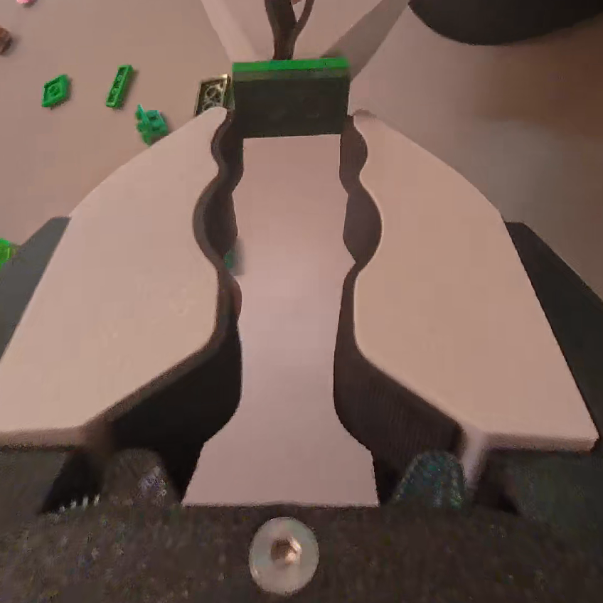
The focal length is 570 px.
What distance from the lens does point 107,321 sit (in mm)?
77

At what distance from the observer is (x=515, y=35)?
18.7cm

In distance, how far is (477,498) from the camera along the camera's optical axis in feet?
0.237

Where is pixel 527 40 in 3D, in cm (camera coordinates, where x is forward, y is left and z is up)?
(19.0, -8.2, 9.5)

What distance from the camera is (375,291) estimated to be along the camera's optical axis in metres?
0.083

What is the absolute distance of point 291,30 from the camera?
4.64 inches

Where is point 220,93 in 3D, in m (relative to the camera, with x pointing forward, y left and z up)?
(0.248, 0.038, 0.097)

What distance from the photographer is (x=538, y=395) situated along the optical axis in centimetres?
7.2

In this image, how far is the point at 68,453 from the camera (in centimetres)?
6.6

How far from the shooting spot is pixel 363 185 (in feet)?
0.326

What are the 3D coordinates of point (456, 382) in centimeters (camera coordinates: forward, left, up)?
(7.3, -1.9, -0.8)

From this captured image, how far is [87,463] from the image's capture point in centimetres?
6.8
